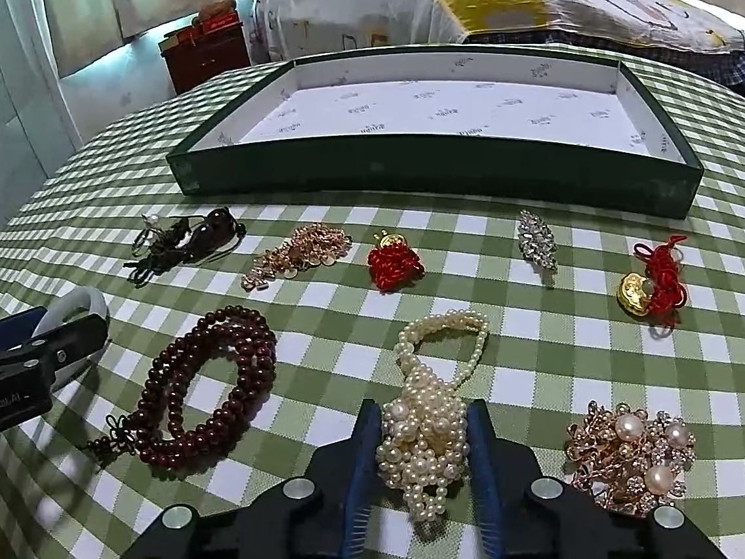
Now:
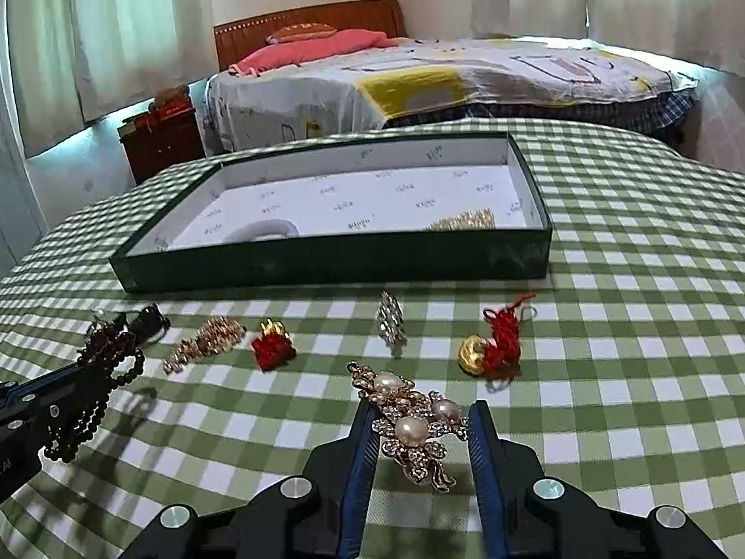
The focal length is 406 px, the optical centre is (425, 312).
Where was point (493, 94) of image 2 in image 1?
[574, 24]
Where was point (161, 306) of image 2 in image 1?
[232, 210]
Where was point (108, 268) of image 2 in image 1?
[160, 171]
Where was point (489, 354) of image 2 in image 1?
[658, 295]
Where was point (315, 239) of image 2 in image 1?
[446, 139]
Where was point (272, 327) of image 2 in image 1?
[391, 238]
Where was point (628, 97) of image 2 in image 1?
[703, 49]
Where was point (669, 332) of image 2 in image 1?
out of view
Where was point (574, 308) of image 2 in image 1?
[716, 257]
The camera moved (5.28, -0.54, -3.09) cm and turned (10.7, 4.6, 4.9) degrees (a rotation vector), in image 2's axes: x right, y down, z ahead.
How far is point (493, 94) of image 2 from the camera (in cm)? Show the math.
Same point in image 1: (574, 24)
Lens distortion: too large to triangulate
Depth ~ 75.0 cm
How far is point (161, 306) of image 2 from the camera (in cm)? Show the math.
Same point in image 1: (232, 210)
Lens distortion: too large to triangulate
Depth ~ 25.2 cm
